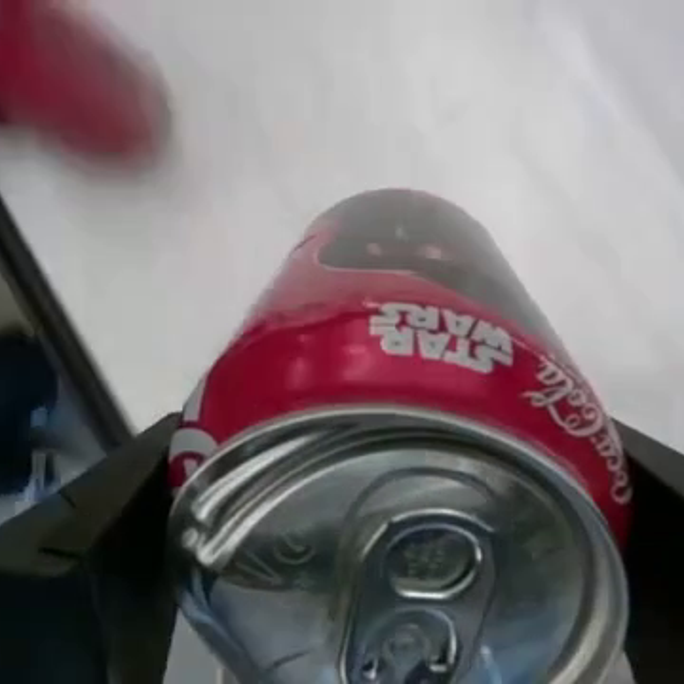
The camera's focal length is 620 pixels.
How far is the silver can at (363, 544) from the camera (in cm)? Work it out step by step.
True size ~ 5.1 cm
Endpoints: (171, 544), (614, 544)
Size in the image = 614 - 171 = 443 px
Distance = focal length * true size / size in the image = 620 * 5.1 / 443 = 7.1 cm
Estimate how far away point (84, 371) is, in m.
0.335
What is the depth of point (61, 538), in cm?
6.4
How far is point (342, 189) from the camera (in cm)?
30.1
